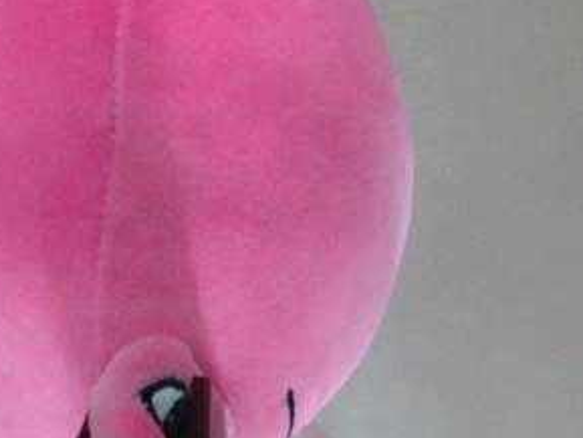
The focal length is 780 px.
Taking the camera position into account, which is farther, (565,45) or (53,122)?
(565,45)

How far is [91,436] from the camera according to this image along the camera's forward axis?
0.130m

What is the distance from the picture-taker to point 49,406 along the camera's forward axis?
0.156 meters

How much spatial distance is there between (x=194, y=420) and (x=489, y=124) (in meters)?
0.525

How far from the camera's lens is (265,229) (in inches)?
6.26

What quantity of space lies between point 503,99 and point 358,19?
45.0 centimetres

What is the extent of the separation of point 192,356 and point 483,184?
1.811ft

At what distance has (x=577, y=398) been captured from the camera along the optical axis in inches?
34.78

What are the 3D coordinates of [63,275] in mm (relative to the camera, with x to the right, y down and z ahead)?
(-46, 11, 154)

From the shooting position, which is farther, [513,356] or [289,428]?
[513,356]

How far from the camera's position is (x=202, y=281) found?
0.155m

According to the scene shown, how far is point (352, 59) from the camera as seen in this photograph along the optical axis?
179 mm

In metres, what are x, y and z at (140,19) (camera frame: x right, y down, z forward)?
(-0.032, -0.043, 0.162)

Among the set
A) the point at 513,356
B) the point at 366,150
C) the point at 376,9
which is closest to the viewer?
the point at 366,150

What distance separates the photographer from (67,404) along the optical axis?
15.4cm

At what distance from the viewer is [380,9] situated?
0.551 metres

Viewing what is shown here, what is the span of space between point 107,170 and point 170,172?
0.042 ft

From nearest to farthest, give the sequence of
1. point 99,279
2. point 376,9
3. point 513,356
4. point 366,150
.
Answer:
point 99,279 → point 366,150 → point 376,9 → point 513,356

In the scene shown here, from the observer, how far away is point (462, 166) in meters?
0.656

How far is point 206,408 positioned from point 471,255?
60.9 cm

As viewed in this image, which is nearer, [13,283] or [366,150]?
[13,283]

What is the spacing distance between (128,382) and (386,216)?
0.243ft

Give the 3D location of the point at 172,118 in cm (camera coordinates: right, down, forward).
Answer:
(-2.5, -2.1, 15.9)
